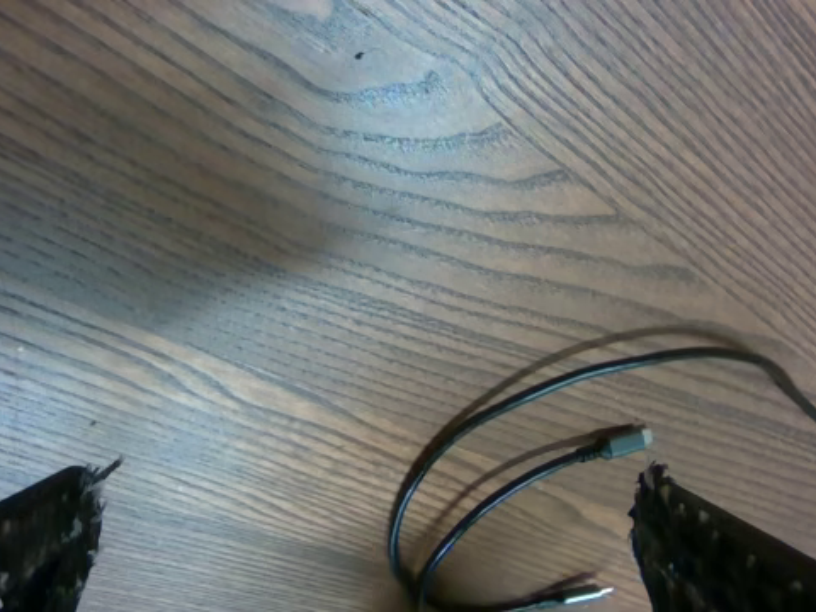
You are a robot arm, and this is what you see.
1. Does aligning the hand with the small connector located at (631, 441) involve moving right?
Yes
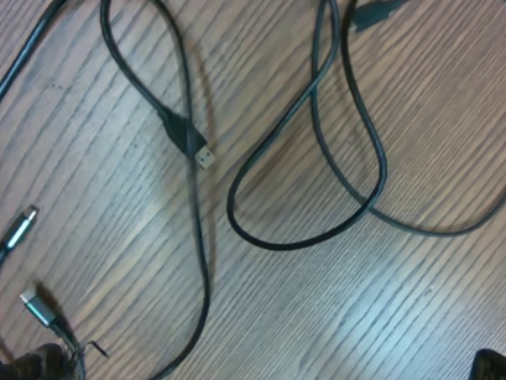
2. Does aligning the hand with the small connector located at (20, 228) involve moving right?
No
